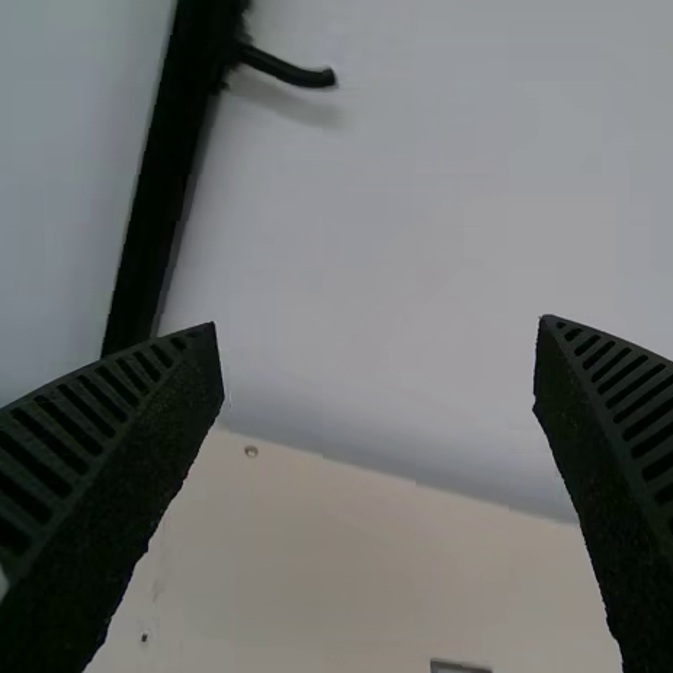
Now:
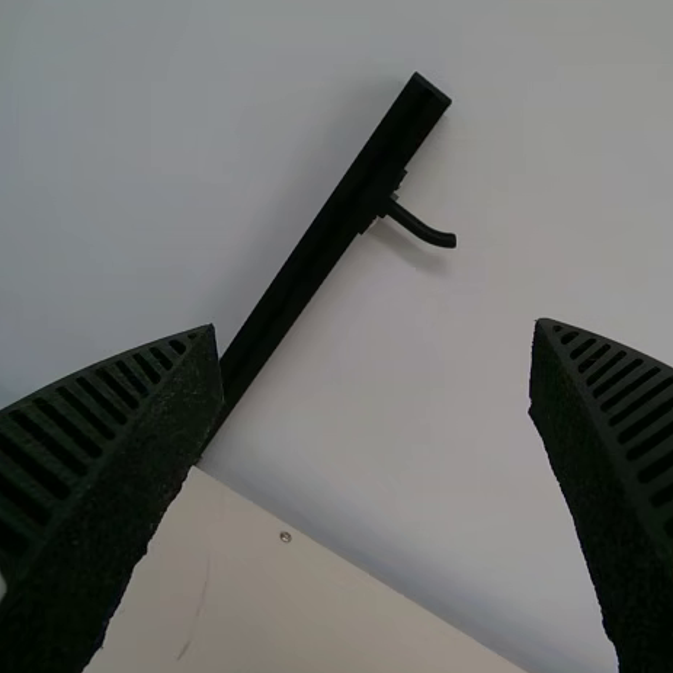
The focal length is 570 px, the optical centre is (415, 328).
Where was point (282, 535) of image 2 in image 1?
[247, 451]
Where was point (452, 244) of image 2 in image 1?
[331, 82]
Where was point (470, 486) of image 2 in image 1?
[431, 352]
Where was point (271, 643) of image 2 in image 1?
[253, 560]
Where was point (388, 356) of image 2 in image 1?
[302, 235]
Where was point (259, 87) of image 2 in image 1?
out of view
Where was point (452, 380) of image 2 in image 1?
[380, 244]
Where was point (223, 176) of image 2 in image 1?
[30, 64]
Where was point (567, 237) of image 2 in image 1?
[467, 40]
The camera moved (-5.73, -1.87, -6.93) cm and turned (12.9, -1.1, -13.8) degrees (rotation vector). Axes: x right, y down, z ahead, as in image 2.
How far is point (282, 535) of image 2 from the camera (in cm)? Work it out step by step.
Match in image 1: (247, 451)
Lens distortion: small
Corrected for the turn = (247, 451) rotated by (-12.9, 1.1, 13.8) degrees = (206, 545)
Disparity in x = 206 - 282 = -76 px
Pixels from centre = 206 - 415 = -209 px
Depth = (focal length · move right - pixels from centre · move ahead) / disparity = (570 · (-5.73) - (-209) · (-6.93)) / (-76) = (-3266.1 - 1448.37) / (-76) = -4714.47 / (-76) = 62.0 cm
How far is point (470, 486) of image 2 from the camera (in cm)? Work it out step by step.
Match in image 1: (431, 352)
Lens distortion: small
Corrected for the turn = (431, 352) rotated by (-12.9, 1.1, 13.8) degrees = (420, 487)
Disparity in x = 420 - 470 = -50 px
Pixels from centre = 420 - 415 = 5 px
Depth = (focal length · move right - pixels from centre · move ahead) / disparity = (570 · (-5.73) - 5 · (-6.93)) / (-50) = (-3266.1 - (-34.65)) / (-50) = -3231.45 / (-50) = 64.6 cm
